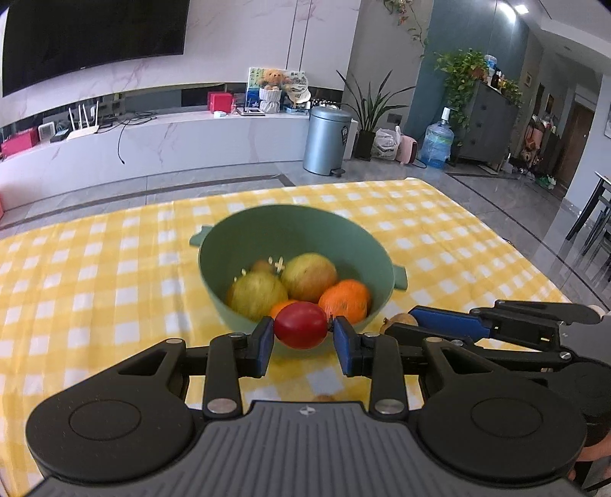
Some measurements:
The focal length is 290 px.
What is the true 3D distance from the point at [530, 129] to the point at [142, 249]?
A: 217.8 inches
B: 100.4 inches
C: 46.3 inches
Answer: A: 217.8 inches
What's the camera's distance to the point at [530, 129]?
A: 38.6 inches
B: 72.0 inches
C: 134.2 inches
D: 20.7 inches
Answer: C: 134.2 inches
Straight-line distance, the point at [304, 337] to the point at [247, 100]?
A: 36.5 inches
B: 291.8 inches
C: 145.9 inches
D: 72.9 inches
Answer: D: 72.9 inches
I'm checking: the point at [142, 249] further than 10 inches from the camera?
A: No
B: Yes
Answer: B: Yes
